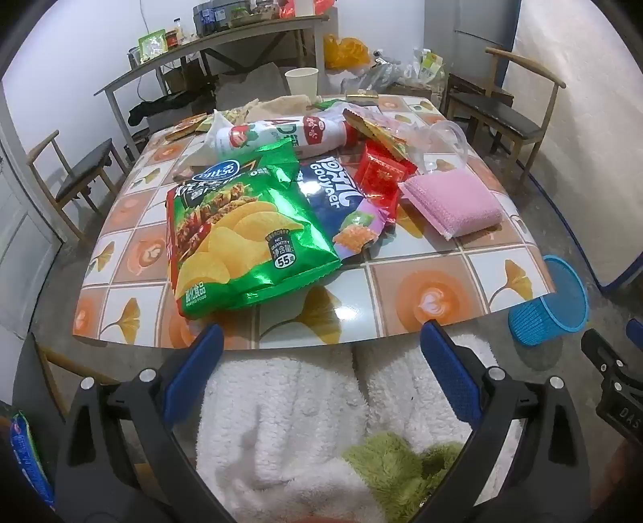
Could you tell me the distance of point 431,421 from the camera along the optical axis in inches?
6.61

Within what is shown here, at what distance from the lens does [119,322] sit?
0.621 feet

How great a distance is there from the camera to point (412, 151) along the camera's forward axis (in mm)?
270

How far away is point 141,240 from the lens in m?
0.260

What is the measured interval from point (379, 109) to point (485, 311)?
0.473 metres

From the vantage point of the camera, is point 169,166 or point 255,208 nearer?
point 255,208

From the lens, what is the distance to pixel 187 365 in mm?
73

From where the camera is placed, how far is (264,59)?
4.568 feet

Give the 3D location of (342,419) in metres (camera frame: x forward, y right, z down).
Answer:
(0.189, 0.018, 0.149)

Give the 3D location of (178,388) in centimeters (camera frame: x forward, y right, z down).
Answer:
(6.4, -4.8, 4.4)

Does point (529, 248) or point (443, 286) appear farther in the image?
point (529, 248)

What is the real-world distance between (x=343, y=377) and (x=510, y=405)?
0.181 meters

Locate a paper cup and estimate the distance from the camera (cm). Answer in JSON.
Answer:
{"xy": [302, 81], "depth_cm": 43.1}

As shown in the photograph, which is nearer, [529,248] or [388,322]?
[388,322]

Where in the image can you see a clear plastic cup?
(446, 141)

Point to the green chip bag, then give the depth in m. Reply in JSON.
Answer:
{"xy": [245, 241], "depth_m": 0.167}

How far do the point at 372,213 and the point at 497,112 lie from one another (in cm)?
100.7

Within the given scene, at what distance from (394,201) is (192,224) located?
198 mm

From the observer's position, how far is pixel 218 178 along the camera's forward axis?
0.225 meters

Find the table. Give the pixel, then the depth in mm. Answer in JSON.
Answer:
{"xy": [402, 298], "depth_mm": 197}

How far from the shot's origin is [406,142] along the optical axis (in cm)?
27.1

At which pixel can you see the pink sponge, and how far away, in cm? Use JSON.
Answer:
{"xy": [452, 201], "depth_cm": 22.2}

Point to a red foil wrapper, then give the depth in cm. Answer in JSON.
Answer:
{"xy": [382, 173], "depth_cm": 26.8}
